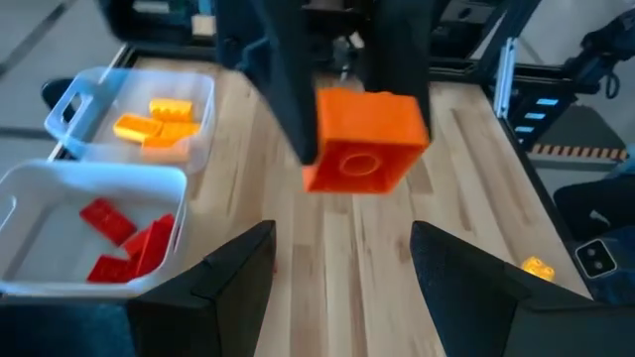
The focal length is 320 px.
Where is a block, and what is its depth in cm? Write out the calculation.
Pixel: (366, 141)
Edge pixels: (320, 140), (428, 144)
Size in the image = sqrt((428 - 320)^2 + (144 - 140)^2) = 108 px
True size: about 3.4 cm
Depth = focal length * true size / size in the image = 320 * 3.4 / 108 = 10.1 cm
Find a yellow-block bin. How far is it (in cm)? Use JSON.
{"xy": [139, 118], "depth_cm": 49.6}
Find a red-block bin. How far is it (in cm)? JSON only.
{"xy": [60, 233], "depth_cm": 39.0}
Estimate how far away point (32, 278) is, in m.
0.36
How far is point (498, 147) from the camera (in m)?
0.58
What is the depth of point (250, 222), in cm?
43.6
